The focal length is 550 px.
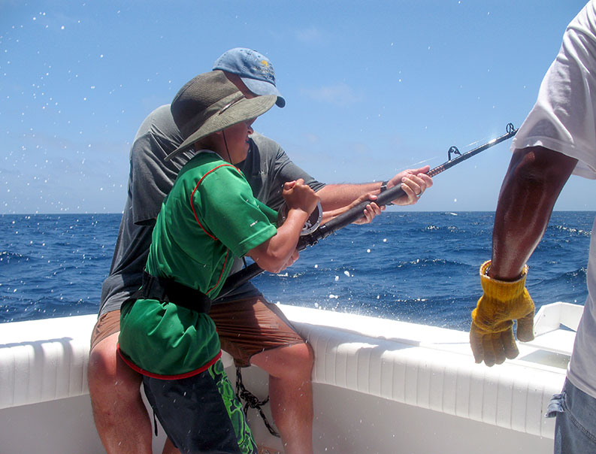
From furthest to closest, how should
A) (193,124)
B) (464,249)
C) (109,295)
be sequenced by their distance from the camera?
(464,249)
(109,295)
(193,124)

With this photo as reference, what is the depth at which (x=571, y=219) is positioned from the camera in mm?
38688

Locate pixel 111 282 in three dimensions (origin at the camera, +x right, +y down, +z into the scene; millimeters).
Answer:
(-713, 214, 2100)

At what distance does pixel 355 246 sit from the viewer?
16125 mm

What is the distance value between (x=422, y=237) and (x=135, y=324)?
61.0 ft

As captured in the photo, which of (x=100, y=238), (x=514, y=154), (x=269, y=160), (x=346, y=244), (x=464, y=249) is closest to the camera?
(x=514, y=154)

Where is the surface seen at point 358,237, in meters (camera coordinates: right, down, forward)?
(2.23, 0.40, 20.12)

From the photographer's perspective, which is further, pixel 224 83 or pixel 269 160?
pixel 269 160

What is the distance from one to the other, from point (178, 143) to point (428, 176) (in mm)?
1063

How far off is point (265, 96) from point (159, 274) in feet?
2.14

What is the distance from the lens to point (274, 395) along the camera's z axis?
2.23 metres

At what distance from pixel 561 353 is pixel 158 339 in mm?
1575

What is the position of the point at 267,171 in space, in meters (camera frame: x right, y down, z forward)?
(-0.14, -0.26, 2.51)

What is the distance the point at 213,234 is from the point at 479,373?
1052mm

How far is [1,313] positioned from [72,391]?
5.57 m

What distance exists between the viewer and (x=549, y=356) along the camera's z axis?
2.15 m

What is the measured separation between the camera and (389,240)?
18.7 meters

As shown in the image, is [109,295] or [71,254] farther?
[71,254]

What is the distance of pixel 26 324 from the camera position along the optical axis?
251cm

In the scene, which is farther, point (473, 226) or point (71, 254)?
point (473, 226)

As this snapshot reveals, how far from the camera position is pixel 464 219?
43.6m

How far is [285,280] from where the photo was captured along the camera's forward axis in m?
9.01

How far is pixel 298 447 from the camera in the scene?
2.21 meters
